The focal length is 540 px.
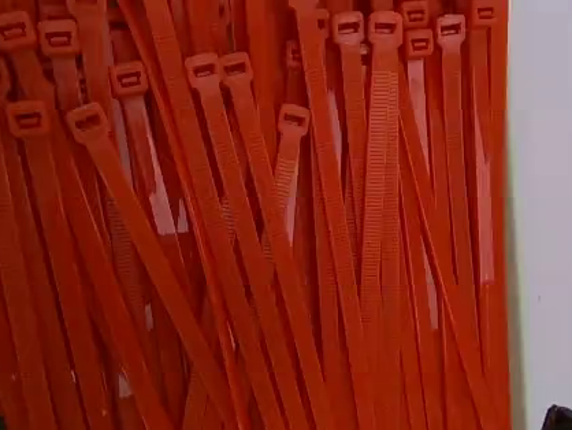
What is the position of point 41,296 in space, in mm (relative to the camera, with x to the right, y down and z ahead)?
(-63, 21, 135)

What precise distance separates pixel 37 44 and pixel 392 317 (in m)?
0.13

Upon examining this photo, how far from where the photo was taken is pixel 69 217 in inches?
5.33

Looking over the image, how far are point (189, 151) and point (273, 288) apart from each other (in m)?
0.05

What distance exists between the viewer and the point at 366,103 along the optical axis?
16.4cm

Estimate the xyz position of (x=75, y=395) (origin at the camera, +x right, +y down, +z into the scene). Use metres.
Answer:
(-0.057, 0.049, 0.140)

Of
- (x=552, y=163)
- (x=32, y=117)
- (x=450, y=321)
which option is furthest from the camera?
(x=552, y=163)

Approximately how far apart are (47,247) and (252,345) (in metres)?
0.06

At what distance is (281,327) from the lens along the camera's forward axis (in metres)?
0.16

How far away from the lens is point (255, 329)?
0.16 m

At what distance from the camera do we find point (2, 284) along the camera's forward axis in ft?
0.43

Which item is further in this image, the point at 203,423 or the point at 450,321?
the point at 450,321

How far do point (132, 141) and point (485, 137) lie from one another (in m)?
0.11

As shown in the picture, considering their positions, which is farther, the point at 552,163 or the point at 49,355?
the point at 552,163

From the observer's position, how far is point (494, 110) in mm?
179

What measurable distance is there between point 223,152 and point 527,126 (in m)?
0.12

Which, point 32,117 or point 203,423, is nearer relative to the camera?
point 32,117

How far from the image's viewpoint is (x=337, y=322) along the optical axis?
168mm

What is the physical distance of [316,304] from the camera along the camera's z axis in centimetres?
16.7

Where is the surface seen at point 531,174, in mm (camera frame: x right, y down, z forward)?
(91, -15, 201)

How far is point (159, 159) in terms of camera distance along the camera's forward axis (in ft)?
0.47

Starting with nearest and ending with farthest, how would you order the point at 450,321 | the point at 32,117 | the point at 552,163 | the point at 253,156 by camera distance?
the point at 32,117 → the point at 253,156 → the point at 450,321 → the point at 552,163
